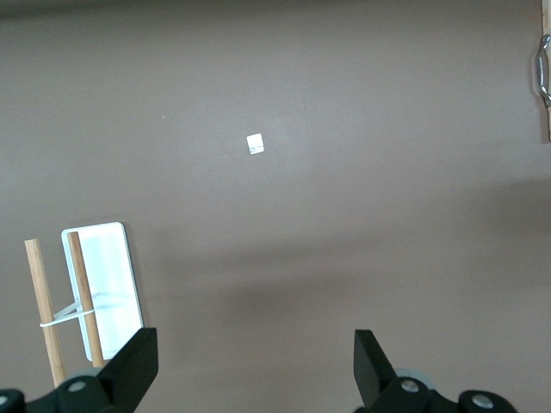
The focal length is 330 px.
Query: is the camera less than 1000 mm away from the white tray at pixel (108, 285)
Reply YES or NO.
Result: YES.
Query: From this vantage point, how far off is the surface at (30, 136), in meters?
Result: 0.557 m.
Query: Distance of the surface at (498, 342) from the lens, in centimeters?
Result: 60.1 cm.
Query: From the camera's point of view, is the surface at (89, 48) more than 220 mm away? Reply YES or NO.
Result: YES.
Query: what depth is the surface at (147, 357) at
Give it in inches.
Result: 5.5 in.
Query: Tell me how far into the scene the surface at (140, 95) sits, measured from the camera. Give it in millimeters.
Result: 554 mm.
